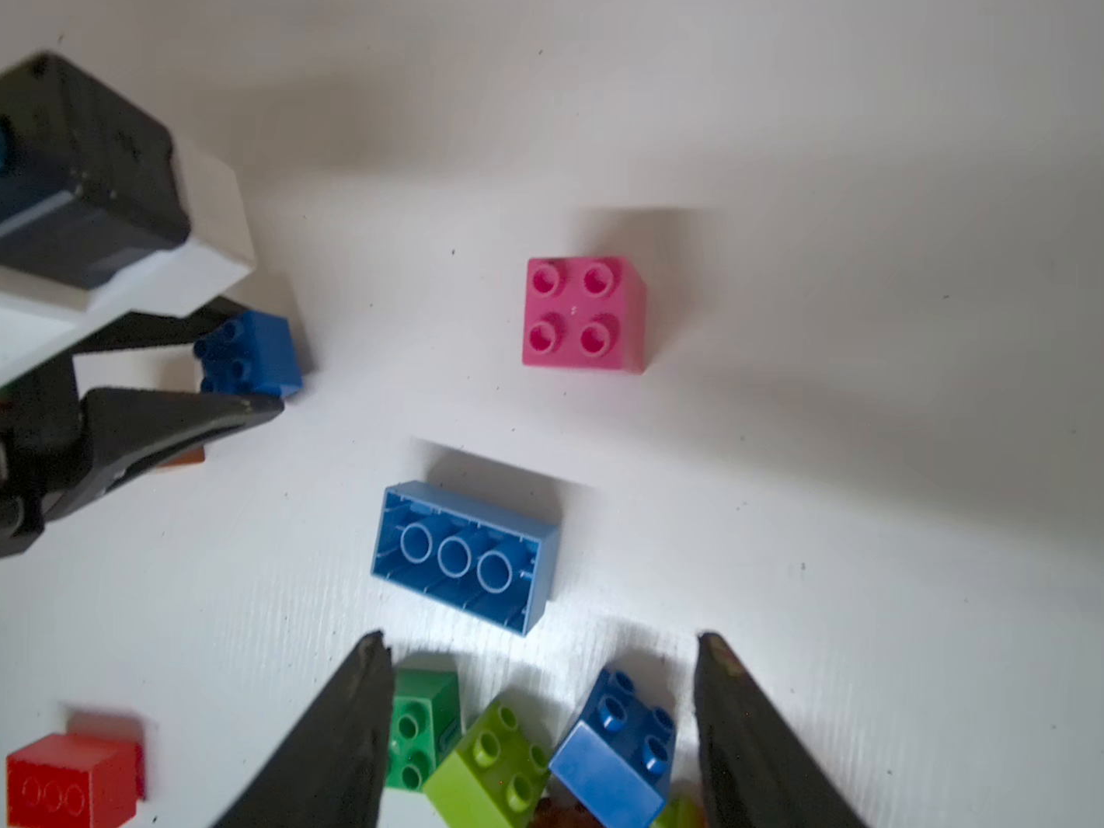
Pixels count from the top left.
the small blue brick at 248,356, width
Approximately 3.8 cm.
Tell me the distance from the camera to the small blue brick at 248,356.
Approximately 21.0 cm.
Say the depth of the long blue brick at 464,554.
Approximately 18.5 cm.
